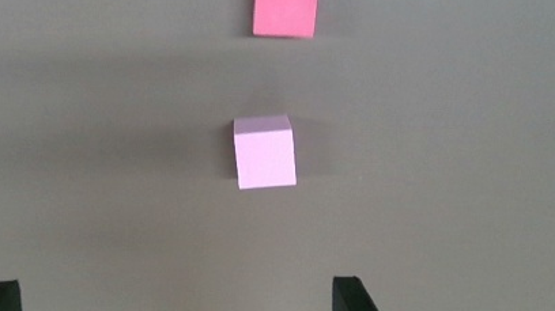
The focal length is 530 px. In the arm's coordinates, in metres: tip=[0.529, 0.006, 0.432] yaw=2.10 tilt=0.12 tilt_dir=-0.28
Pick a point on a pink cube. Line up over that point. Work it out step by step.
Pink cube: pixel (261, 137)
Going straight down, the gripper lands at: (232, 72)
Error right in the image ~ 0.032 m
Error up in the image ~ -0.059 m
Image right, in the arm's axes = (cos(yaw), sin(yaw)) = (cos(2.10), sin(2.10)) = (-0.505, 0.863)
Image up, in the arm's axes = (-sin(yaw), cos(yaw)) = (-0.863, -0.505)
Move = error right * image right + error up * image up = 0.032 * (-0.505, 0.863) + (-0.059) * (-0.863, -0.505) = (0.035, 0.057) m
Goal = tip + move = (0.529, 0.006) + (0.035, 0.057) = (0.564, 0.063) m
Length of the move = sqrt(0.035**2 + 0.057**2) = 0.067 m
Lined up before the move (within 0.02 m)? 0.067 >= 0.02, so no
